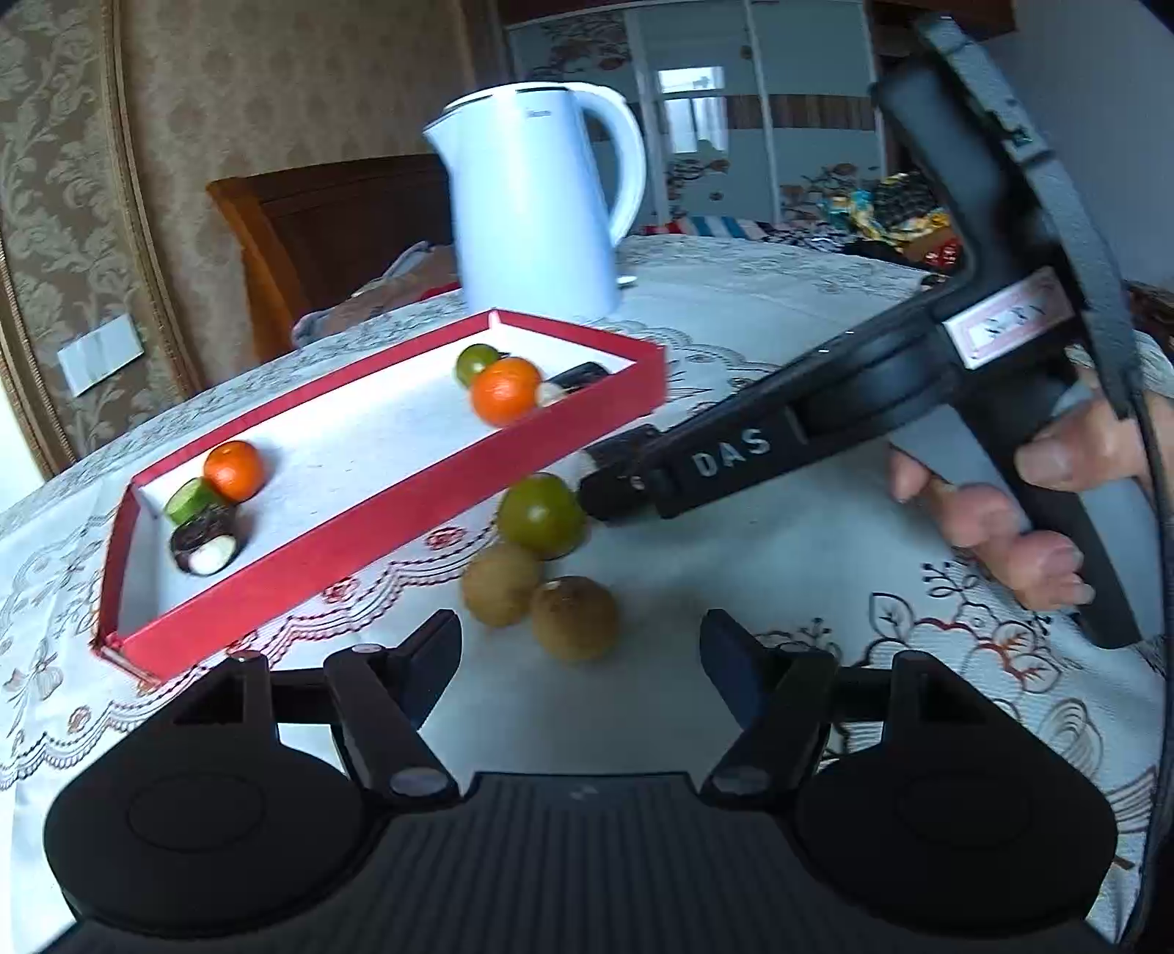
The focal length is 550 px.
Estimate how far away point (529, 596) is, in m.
0.187
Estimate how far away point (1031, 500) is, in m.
0.124
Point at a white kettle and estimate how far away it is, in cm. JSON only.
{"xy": [536, 233], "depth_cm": 44.4}
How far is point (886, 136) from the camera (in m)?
2.602
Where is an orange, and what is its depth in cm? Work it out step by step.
Position in the image: (503, 392)
Opposite edges: (475, 411), (537, 369)
Apparent size = sqrt((537 - 475)^2 + (411 - 369)^2) = 75 px
Real size ≈ 4.2 cm
Depth = focal length * real size / apparent size = 550 * 4.2 / 75 = 30.8 cm
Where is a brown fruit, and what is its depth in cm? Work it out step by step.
Position in the image: (577, 614)
Opposite edges: (532, 622), (618, 615)
Apparent size = sqrt((618 - 532)^2 + (622 - 615)^2) = 86 px
Real size ≈ 2.7 cm
Depth = focal length * real size / apparent size = 550 * 2.7 / 86 = 17.3 cm
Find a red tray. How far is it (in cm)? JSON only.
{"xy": [328, 485], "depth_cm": 29.8}
